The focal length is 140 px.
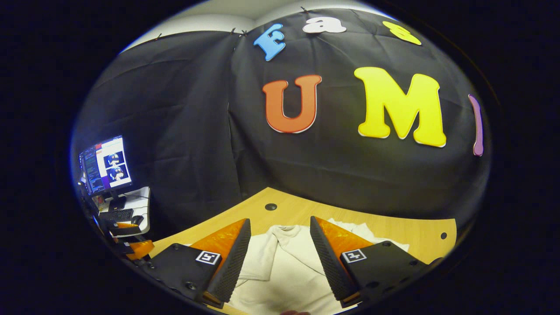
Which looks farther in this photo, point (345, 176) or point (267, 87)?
point (267, 87)

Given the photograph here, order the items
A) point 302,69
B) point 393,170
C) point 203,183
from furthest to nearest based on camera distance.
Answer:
point 203,183 → point 302,69 → point 393,170

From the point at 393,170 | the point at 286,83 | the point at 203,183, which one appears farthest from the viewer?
the point at 203,183

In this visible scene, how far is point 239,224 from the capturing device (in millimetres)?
128

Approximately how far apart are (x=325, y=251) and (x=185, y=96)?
3.352 feet

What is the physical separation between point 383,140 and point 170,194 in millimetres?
1288

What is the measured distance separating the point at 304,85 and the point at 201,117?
0.637 metres

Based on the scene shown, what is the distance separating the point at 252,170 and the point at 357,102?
72.1 centimetres

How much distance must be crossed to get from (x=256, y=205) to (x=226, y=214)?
0.150 m

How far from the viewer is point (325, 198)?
61.2 cm

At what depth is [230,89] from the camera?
774 millimetres

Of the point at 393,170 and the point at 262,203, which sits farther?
the point at 262,203

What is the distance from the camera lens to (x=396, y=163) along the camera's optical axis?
384 mm

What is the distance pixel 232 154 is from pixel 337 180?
2.165 ft

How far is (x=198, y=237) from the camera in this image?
1.291ft

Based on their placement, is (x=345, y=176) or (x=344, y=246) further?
(x=345, y=176)

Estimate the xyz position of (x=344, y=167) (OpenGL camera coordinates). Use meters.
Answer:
(0.259, -0.030, -0.525)

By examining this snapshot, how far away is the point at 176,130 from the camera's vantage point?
2.256ft

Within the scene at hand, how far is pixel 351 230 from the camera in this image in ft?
1.292

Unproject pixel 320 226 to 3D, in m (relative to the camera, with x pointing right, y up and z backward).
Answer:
(0.040, -0.074, -0.122)

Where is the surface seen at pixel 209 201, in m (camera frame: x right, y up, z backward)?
(-0.509, -0.322, -0.865)

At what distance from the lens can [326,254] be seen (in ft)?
0.261

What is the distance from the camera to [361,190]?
1.622 feet
